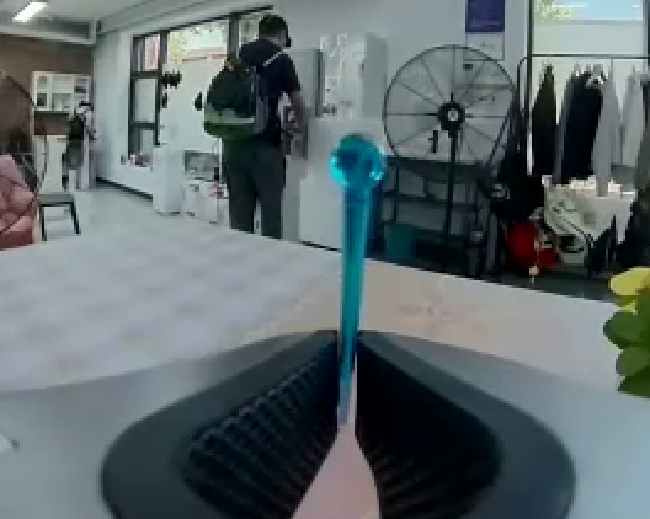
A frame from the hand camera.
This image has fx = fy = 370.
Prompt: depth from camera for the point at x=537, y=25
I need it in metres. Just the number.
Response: 2.117

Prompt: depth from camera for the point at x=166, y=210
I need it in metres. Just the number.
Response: 4.547

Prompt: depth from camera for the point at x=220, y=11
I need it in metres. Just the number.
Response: 3.631

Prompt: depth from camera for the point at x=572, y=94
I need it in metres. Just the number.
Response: 1.804

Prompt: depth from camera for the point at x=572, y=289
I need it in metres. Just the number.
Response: 2.179

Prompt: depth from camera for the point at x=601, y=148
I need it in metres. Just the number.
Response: 1.782

